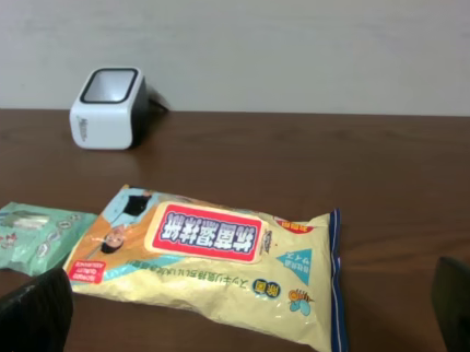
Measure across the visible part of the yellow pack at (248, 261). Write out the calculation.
Physical size: about 19.8 cm
Edges: (96, 222), (338, 284)
Size in the image = sqrt((338 - 96)^2 + (284 - 222)^2) = 250 px
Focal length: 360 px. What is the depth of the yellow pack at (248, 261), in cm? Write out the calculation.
Depth = focal length * physical size / size in the image = 360 * 19.8 / 250 = 28.5 cm
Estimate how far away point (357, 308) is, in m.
0.272
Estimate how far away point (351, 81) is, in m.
0.559
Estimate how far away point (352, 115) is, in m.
0.577
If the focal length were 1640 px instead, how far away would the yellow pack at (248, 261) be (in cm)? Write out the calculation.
Depth = focal length * physical size / size in the image = 1640 * 19.8 / 250 = 129.9 cm
